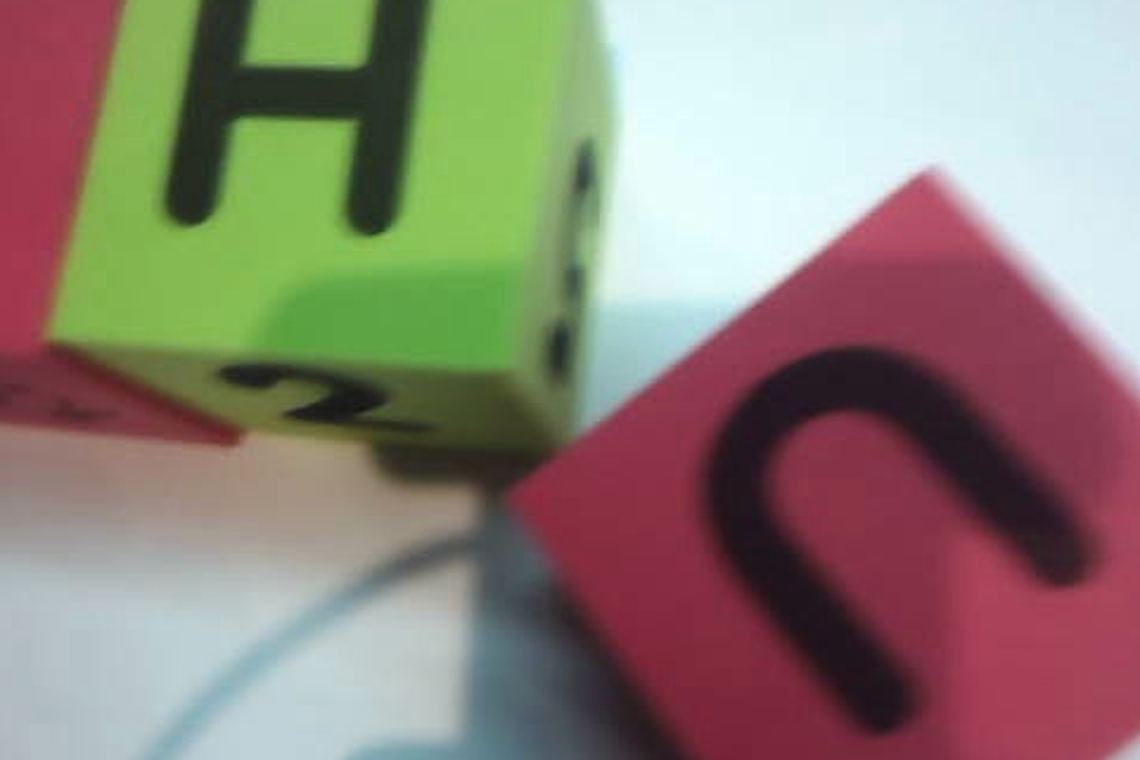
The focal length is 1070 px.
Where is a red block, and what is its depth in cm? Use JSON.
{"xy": [906, 564], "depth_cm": 9.5}
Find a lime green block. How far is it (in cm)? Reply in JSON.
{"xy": [337, 233], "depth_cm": 10.6}
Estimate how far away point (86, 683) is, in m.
0.154
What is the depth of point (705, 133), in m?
0.155
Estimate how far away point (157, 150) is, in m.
0.111
